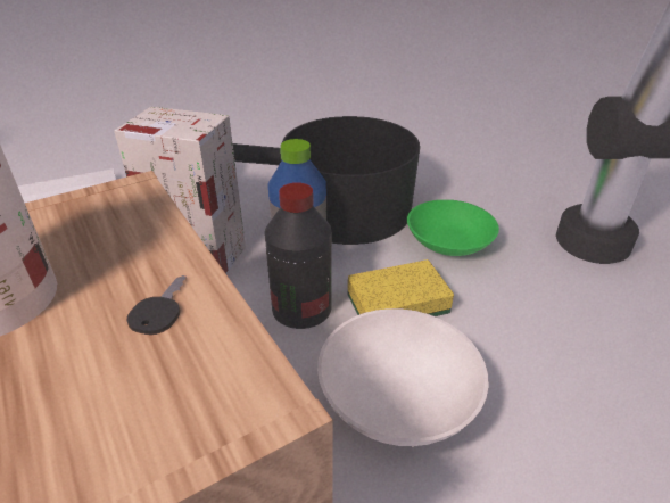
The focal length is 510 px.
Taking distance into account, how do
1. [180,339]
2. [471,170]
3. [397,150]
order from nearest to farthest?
[180,339], [397,150], [471,170]

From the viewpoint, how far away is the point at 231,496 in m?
0.212

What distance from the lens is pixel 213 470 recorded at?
0.672 feet

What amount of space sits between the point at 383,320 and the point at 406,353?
36mm

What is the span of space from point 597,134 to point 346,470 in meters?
0.421

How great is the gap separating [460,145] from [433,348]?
47.5 centimetres

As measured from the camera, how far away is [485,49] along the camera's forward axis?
50.62 inches

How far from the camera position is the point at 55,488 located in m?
0.199

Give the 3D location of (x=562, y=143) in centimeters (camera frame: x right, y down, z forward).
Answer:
(37.3, -17.6, 84.9)

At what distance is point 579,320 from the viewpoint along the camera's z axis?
52.1 cm

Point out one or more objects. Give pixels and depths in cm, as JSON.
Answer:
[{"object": "bowl", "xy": [452, 227], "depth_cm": 64.7}, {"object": "sponge", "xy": [400, 289], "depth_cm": 51.6}, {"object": "pot", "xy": [356, 153], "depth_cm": 72.8}]

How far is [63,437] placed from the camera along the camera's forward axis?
8.53 inches

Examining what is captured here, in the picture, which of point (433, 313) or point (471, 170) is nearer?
point (433, 313)

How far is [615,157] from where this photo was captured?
53.1 centimetres

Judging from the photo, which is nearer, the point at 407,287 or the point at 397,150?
the point at 407,287

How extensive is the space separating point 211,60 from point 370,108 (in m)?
0.474

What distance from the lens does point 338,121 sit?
2.298ft

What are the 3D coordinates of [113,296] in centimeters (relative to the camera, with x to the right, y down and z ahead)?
(-12.5, 2.5, 28.8)
